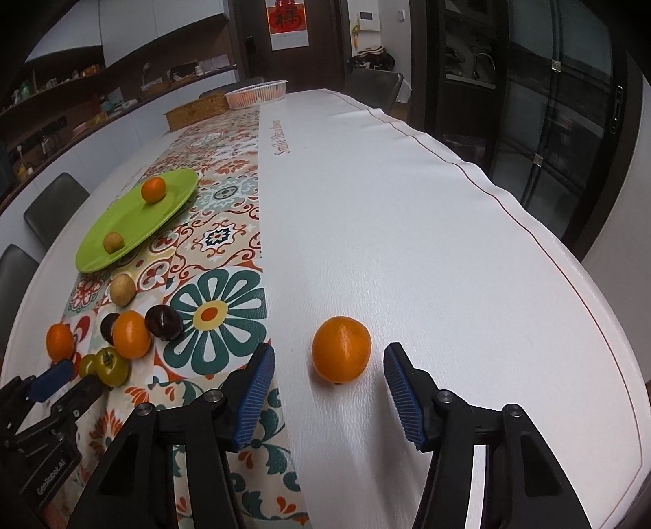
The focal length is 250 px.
1. Can you tell me which is farther away, the bare white cloth seen at column 407, row 224 or the lone orange seen at column 341, row 349?
bare white cloth
2. What distance is the surface at column 475, row 162 from the camera at in centimetres?
171.7
3. What's the distance to the surface at column 461, row 307 from the camera position in centimetres?
15.5
4. I'd like the distance from the camera to the surface at column 300, row 415. Answer in centimetres.
12.0
5. How much distance separates the camera from the surface at column 536, row 288 in centimetres?
15.7
6. Work out how much farther the surface at column 340, row 84 lies from the camera than the surface at column 463, row 358 does. Answer in centimetres.
172.7
